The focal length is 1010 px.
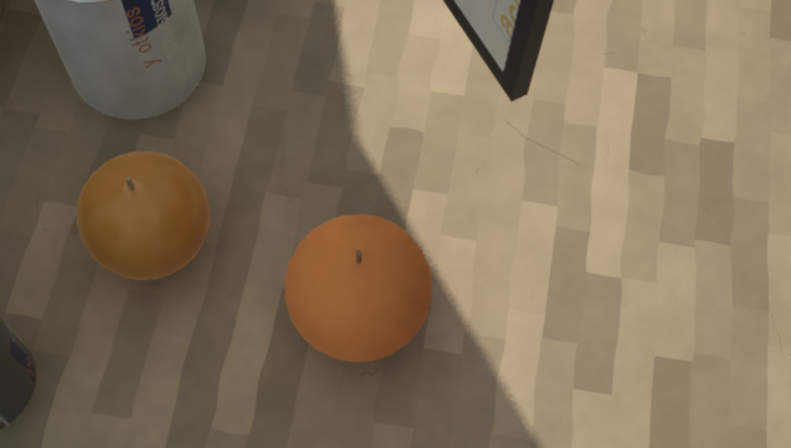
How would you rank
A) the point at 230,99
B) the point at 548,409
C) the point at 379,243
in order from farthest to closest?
1. the point at 230,99
2. the point at 548,409
3. the point at 379,243

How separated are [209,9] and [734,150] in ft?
1.00

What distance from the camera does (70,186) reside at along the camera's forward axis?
1.747ft

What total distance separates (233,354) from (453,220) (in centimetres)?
13.3

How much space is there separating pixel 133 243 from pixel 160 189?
2.7cm

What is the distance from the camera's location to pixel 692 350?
0.51 m

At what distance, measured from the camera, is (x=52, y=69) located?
1.845 feet

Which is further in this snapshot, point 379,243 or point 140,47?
point 140,47

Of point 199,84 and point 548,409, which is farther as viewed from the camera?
point 199,84

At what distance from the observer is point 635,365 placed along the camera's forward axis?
0.50 meters

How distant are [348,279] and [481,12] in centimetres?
12.9

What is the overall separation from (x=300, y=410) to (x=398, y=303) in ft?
0.26

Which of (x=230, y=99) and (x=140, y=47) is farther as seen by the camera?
(x=230, y=99)

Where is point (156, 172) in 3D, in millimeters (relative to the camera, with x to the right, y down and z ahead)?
(-112, -24, 475)

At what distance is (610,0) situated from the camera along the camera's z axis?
595 millimetres

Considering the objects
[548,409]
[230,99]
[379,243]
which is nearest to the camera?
[379,243]

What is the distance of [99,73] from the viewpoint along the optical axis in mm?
506

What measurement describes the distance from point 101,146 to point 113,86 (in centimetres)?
4.2

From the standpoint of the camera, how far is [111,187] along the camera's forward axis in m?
0.47

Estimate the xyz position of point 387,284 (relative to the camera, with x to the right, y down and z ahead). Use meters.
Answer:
(-0.004, 0.027, 0.449)

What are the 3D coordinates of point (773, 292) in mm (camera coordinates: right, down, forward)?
(194, 35, 520)

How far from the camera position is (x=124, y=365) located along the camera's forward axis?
493 mm

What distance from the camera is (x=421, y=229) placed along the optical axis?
1.735ft
